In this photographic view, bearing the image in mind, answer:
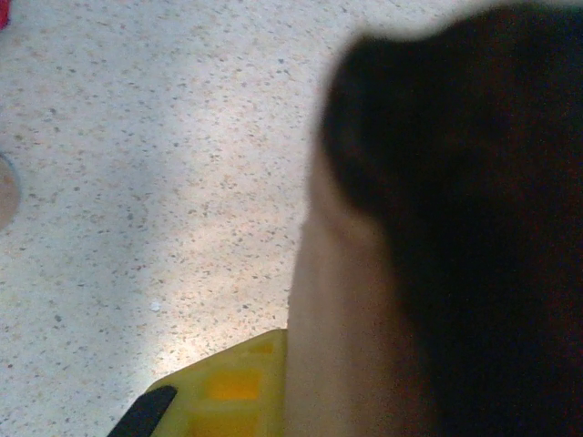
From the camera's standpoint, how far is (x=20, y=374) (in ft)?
0.792

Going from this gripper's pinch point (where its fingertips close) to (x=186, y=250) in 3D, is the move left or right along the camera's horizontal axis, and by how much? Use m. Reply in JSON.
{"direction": "left", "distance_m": 0.084}

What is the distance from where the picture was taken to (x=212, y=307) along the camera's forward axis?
0.291 meters

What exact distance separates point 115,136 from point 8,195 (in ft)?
0.242

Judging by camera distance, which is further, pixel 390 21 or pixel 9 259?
pixel 390 21

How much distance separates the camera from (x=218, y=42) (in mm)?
268

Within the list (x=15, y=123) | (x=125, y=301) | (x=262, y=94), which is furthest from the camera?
(x=262, y=94)

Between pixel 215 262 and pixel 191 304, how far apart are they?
3.8cm

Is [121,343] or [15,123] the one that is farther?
[121,343]

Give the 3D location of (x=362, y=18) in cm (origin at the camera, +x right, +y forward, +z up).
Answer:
(6.3, 31.6, 17.9)

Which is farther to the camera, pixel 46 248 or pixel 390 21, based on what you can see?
pixel 390 21

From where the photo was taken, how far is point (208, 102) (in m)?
0.271

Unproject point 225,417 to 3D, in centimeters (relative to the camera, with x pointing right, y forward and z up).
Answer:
(-1.1, 5.8, -3.3)

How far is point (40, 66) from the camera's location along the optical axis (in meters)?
0.226

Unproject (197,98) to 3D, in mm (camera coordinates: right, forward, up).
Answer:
(-71, 267, 90)

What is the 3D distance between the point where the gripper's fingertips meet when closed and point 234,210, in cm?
20.6

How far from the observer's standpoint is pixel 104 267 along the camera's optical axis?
255mm

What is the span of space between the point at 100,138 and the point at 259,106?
120 millimetres

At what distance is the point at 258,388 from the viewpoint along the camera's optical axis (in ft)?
0.235

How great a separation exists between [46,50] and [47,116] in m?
0.042

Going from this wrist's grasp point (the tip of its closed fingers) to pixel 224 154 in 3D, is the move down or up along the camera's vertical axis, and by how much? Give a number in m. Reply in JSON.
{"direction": "up", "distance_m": 0.085}

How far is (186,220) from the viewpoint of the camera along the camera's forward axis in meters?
0.275

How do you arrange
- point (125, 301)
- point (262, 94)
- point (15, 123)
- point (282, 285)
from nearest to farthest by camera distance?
point (15, 123) < point (125, 301) < point (262, 94) < point (282, 285)

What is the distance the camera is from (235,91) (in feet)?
0.913

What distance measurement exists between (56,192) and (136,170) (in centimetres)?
5.2

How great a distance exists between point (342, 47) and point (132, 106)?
184 millimetres

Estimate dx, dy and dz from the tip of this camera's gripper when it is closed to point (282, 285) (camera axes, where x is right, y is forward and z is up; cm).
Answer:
(-0.9, 22.2, -2.6)
